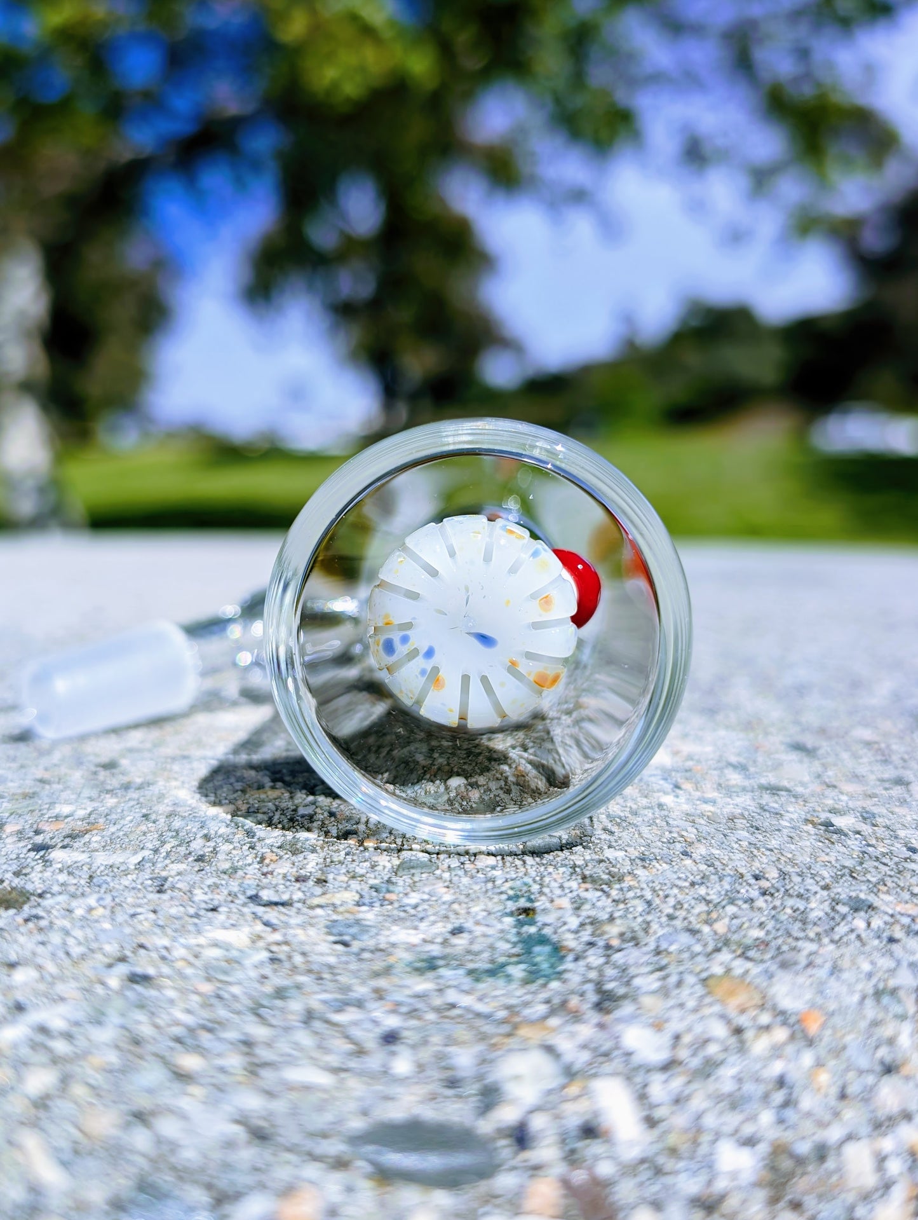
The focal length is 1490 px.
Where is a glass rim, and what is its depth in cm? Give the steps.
Pixel: (535, 455)
Edges: (444, 422), (513, 840)
Size in the image = sqrt((513 - 444)**2 + (840 - 422)**2) = 424 px
Physical size ~ 5.0 cm
Depth = focal length * physical size / size in the image = 1490 * 5.0 / 424 = 17.6 cm
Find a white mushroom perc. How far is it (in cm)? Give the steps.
Pixel: (473, 621)
Edges: (453, 726), (485, 519)
Size in the image = sqrt((485 - 453)**2 + (726 - 519)**2) = 209 px
Physical size ~ 2.5 cm
Depth = focal length * physical size / size in the image = 1490 * 2.5 / 209 = 17.8 cm
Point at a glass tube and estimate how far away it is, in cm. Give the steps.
Pixel: (512, 753)
Edges: (311, 500), (640, 768)
Size in the image = sqrt((640 - 311)**2 + (768 - 500)**2) = 424 px
Physical size ~ 5.3 cm
Depth = focal length * physical size / size in the image = 1490 * 5.3 / 424 = 18.6 cm
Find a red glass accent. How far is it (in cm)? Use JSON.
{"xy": [582, 586], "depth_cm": 19.7}
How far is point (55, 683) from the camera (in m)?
0.246
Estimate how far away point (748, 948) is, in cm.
16.6
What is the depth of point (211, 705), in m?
0.266
